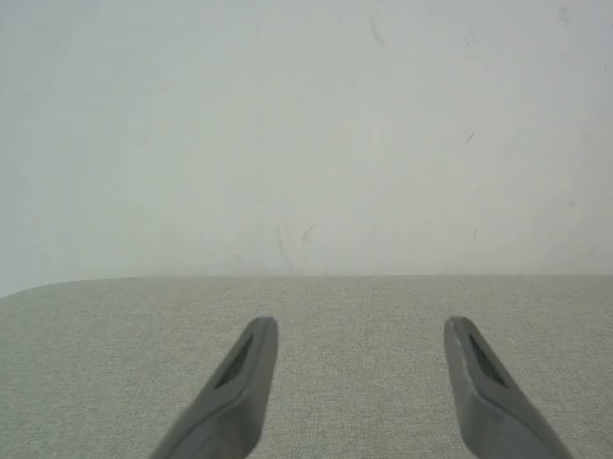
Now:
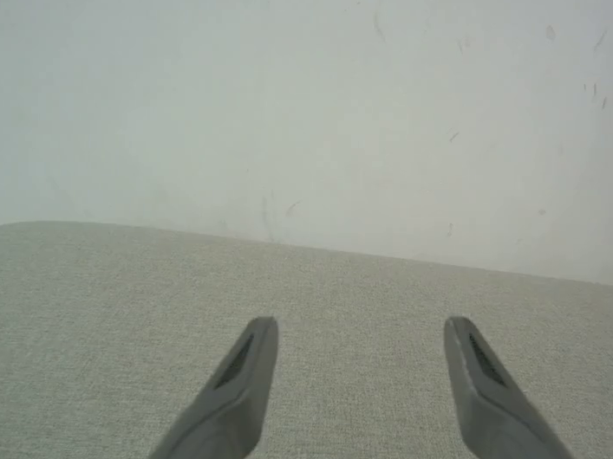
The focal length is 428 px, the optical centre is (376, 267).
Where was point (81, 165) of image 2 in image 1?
[87, 217]
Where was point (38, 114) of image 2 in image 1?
[37, 171]
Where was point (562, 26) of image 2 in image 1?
[574, 5]
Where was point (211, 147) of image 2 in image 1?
[217, 182]
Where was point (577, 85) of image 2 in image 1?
[596, 66]
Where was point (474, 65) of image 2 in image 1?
[484, 59]
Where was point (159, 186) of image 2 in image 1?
[170, 228]
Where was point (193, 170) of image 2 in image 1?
[202, 207]
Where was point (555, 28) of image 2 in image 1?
[567, 8]
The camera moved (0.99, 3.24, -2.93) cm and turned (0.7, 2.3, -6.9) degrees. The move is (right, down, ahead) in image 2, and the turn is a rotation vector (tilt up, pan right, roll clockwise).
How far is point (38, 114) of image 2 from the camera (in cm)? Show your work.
In image 1: (37, 171)
Lens distortion: too large to triangulate
Depth by eye ≈ 52.1 cm
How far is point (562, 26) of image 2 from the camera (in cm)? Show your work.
In image 1: (574, 5)
Lens distortion: too large to triangulate
Depth by eye ≈ 48.9 cm
